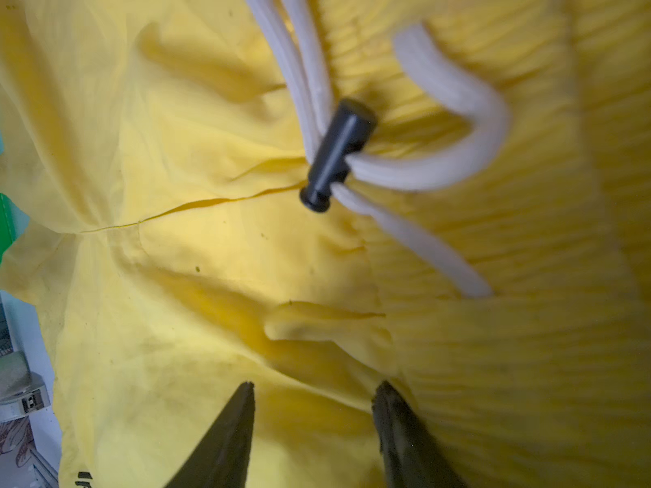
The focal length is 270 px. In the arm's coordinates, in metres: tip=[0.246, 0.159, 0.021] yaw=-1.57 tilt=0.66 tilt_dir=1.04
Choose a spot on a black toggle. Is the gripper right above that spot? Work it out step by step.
Black toggle: pixel (333, 155)
Where the gripper would land: (325, 383)
Gap right in the image ≈ 0.011 m
Gap up in the image ≈ 0.074 m
Image right, in the arm's axes = (cos(yaw), sin(yaw)) = (cos(-1.57), sin(-1.57)) = (0.001, -1.000)
Image up, in the arm's axes = (-sin(yaw), cos(yaw)) = (1.000, 0.001)
Move = gap right * image right + gap up * image up = 0.011 * (0.001, -1.000) + 0.074 * (1.000, 0.001) = (0.074, -0.011) m
Goal = tip + move = (0.246, 0.159) + (0.074, -0.011) = (0.320, 0.148) m
Length of the move = sqrt(0.074^2 + (-0.011)^2) = 0.075 m
Lined up (within 0.02 m)? 0.075 >= 0.02, so no
